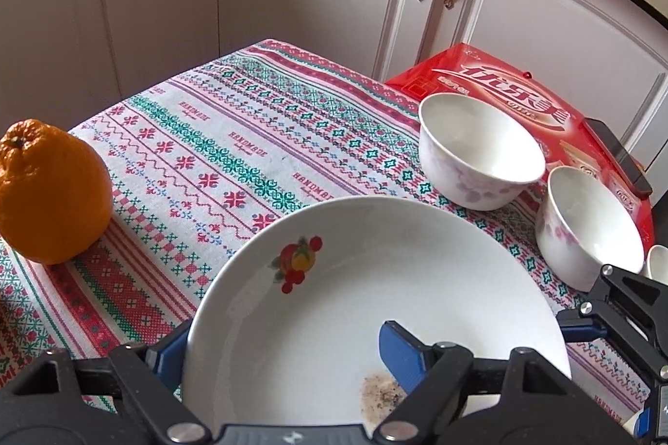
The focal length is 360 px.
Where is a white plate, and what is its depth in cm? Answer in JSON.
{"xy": [271, 355], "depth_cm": 14.7}
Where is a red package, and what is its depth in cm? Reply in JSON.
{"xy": [462, 69], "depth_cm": 45.1}
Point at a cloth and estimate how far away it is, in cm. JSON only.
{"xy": [268, 130], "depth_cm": 30.0}
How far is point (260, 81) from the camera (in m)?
0.352
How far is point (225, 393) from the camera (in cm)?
12.6
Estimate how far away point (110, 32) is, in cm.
71.4
